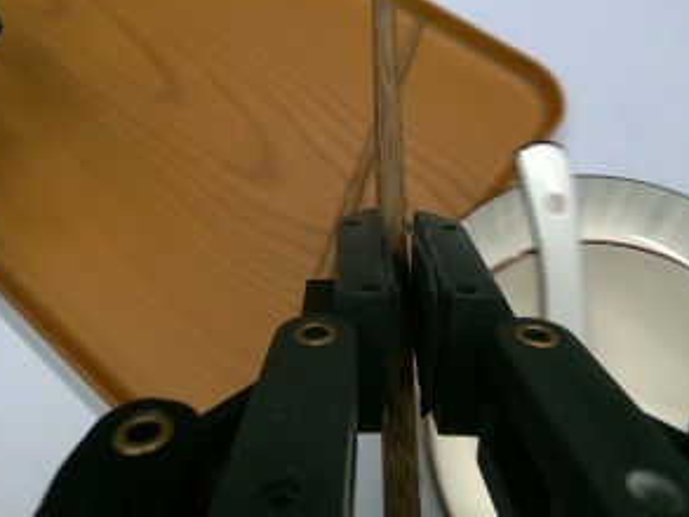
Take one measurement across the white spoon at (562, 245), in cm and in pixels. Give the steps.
Physical size ≈ 1.4 cm
Endpoints: (538, 250), (580, 243)
Size in the image = √((580 - 538)² + (250 - 243)²) = 43 px
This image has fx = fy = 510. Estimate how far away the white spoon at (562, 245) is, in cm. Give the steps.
Distance from the camera = focal length × physical size / size in the image = 510 × 1.4 / 43 = 16.6 cm
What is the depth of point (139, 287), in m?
0.224
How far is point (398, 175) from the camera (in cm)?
11.5
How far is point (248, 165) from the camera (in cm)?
25.4
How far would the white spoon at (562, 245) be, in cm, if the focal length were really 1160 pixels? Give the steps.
Distance from the camera = focal length × physical size / size in the image = 1160 × 1.4 / 43 = 37.8 cm
